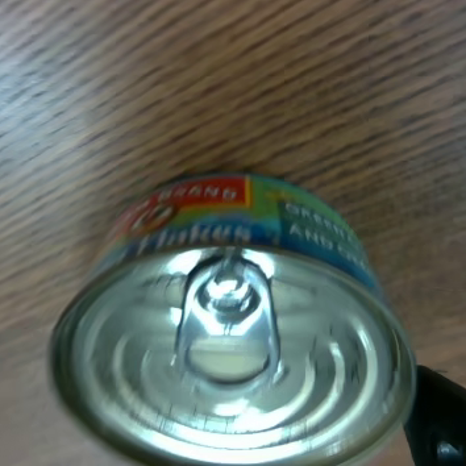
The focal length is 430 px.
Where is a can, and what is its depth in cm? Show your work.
Position in the image: (233, 356)
Endpoints: (61, 317), (397, 320)
Apparent size = √((397 - 61)² + (320 - 317)²) = 336 px
True size ≈ 6.2 cm
Distance = focal length · true size / apparent size = 430 · 6.2 / 336 = 7.9 cm
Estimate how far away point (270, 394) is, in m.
0.089
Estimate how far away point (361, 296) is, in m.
0.075
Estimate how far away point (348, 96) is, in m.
0.089
